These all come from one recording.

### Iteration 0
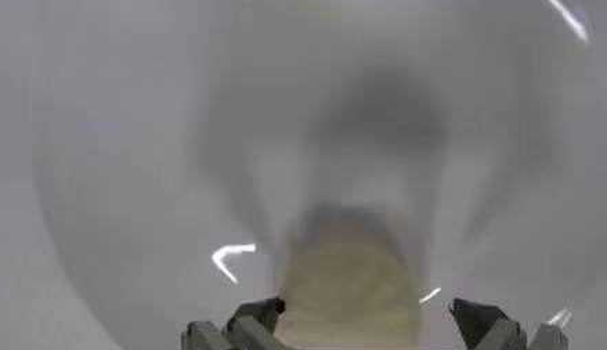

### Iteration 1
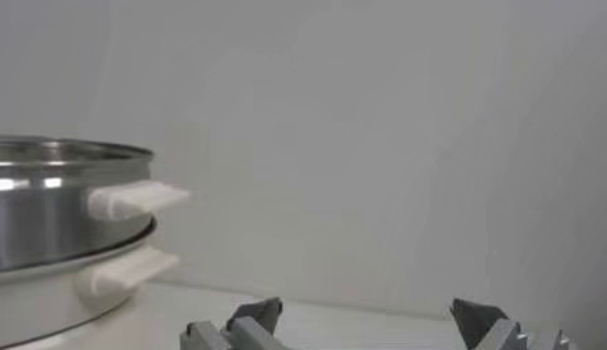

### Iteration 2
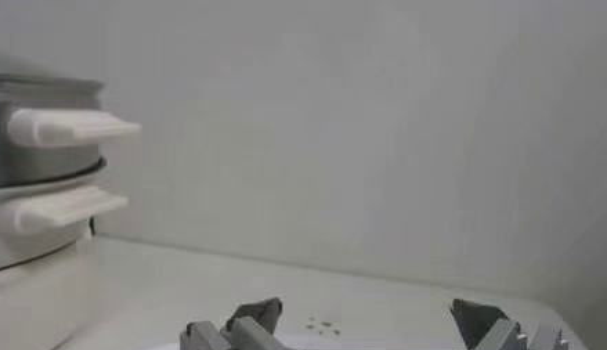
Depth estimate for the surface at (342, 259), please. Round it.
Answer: about 62 cm
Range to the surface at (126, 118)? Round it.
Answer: about 65 cm
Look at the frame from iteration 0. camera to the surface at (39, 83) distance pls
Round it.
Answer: about 24 cm
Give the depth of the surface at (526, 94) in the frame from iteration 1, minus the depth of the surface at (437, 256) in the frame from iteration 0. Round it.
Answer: 33 cm
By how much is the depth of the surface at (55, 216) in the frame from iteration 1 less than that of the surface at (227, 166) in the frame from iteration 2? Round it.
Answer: 30 cm
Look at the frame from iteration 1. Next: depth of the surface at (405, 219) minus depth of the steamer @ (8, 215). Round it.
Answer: about 32 cm
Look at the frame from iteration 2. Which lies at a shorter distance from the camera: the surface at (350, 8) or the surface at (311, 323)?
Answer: the surface at (311, 323)
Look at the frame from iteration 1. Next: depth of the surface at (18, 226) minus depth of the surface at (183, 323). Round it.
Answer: about -26 cm
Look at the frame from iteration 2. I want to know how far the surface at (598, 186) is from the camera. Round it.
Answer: about 55 cm
